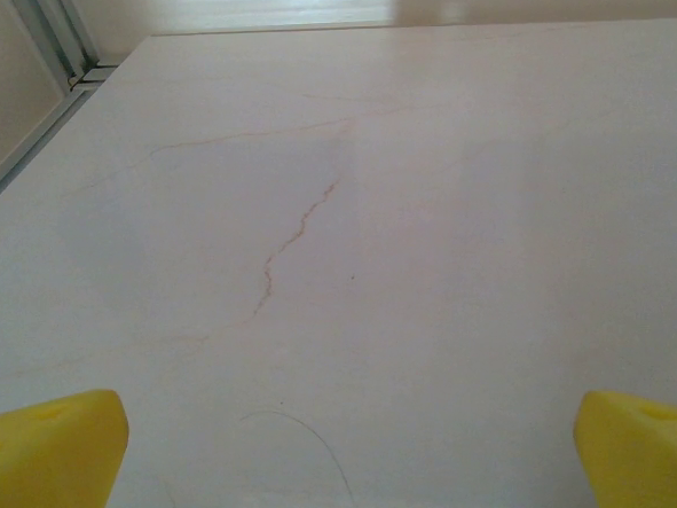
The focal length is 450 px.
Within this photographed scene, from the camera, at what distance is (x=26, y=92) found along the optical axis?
396 mm

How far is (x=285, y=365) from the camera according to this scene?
18.5 centimetres

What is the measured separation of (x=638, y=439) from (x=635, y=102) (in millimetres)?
300

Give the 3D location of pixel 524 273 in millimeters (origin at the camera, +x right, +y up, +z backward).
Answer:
(86, -9, -208)

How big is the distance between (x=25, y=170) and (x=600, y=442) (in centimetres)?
34.1

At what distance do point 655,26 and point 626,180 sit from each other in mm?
228

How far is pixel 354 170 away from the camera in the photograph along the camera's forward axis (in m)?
0.268

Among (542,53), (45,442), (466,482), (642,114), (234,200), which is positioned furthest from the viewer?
(542,53)

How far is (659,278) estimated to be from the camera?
0.200 metres

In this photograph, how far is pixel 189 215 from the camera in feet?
0.827

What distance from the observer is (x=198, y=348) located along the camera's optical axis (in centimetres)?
19.3

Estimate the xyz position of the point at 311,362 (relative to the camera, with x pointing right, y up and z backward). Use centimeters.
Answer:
(-1.1, -4.4, -18.5)

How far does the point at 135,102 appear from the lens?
345mm

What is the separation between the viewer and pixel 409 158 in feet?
0.893

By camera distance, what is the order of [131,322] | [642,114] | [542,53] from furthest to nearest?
[542,53], [642,114], [131,322]

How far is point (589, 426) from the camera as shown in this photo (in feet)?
0.292

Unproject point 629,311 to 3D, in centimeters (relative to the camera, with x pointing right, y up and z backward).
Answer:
(12.4, -2.4, -19.0)

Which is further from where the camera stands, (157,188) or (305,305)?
(157,188)

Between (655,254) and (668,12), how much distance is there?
0.996 ft

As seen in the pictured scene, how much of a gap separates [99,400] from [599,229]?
0.742ft

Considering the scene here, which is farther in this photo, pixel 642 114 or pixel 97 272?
pixel 642 114

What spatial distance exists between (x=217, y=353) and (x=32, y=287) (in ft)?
0.357
